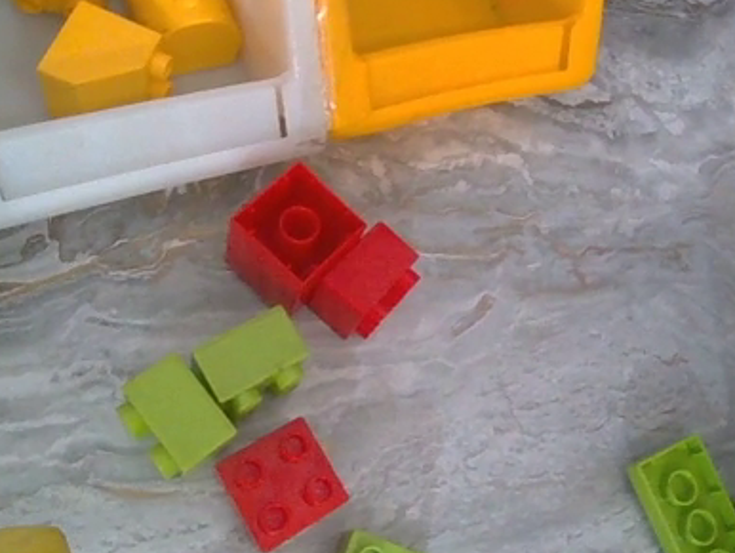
### To grasp the flat red brick at pixel (282, 483), what opening width is needed? Tell me briefly.
Best guess: 1.2 inches.

### What's the straight distance from the long green brick at pixel (695, 529) over to the flat red brick at pixel (282, 483)? Tell me briefly.
~6.2 inches

### Can you tell me which is farther away, the long green brick at pixel (695, 529) or the flat red brick at pixel (282, 483)? Tell me briefly.
I'd go with the long green brick.

